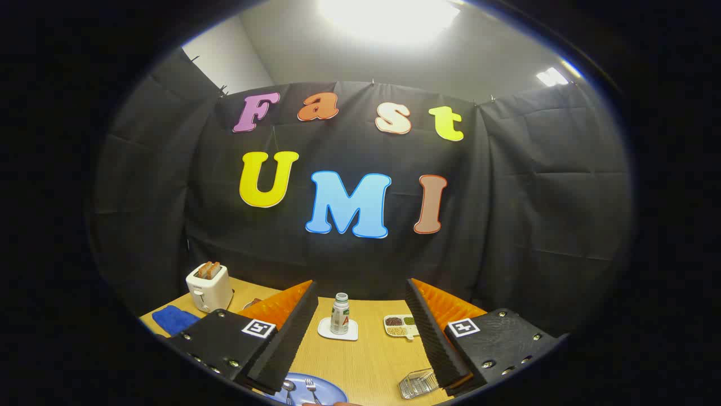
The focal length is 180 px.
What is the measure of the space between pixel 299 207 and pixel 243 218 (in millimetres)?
317

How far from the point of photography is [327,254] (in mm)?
796

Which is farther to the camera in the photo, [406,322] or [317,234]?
[317,234]

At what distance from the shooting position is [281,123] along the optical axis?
0.833 m

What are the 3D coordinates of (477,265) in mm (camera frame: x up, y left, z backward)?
(-317, -568, -766)

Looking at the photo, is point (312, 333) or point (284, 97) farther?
point (284, 97)

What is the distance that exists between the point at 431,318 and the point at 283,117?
111.9cm

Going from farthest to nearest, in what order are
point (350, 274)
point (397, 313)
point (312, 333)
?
point (350, 274) → point (397, 313) → point (312, 333)

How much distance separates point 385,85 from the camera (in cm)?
86.3

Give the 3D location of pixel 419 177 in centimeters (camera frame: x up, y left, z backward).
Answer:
(17.5, -25.4, -81.9)

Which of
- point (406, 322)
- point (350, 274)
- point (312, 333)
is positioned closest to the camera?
point (312, 333)

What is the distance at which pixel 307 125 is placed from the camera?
0.837 metres

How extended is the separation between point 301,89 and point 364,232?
1.046 metres

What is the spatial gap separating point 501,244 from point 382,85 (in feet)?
3.874

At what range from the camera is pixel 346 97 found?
2.813ft

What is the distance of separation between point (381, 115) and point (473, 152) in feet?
1.732

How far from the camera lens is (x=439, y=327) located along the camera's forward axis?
7.2 centimetres

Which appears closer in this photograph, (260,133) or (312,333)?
(312,333)

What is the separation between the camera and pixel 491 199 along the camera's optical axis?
0.771 metres

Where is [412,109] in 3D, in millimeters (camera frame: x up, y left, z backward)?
(628, -262, -843)

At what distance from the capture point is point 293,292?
11.8cm

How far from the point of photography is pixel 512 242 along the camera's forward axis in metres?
0.620

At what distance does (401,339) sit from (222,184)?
117.0 cm
